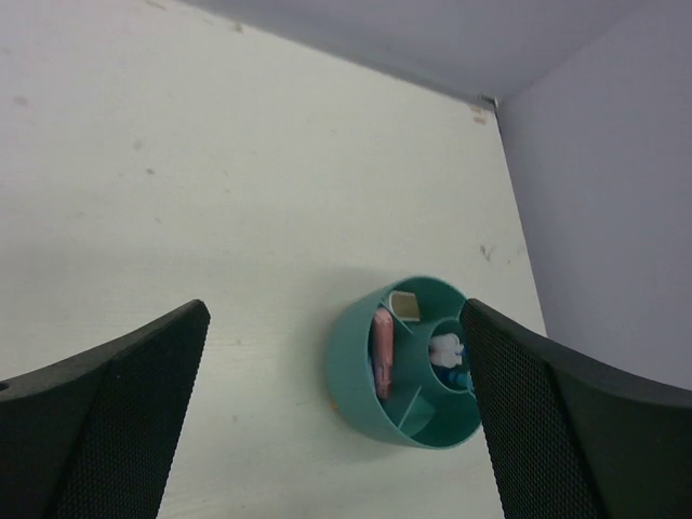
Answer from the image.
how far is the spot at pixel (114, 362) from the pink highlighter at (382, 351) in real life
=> 0.28 metres
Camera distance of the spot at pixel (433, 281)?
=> 0.40 metres
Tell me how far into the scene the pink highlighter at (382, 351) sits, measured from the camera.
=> 0.36 metres
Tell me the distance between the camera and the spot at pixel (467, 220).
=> 0.61 metres
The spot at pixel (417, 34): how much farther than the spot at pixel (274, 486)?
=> 0.20 metres
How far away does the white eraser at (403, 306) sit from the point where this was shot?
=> 0.42 metres
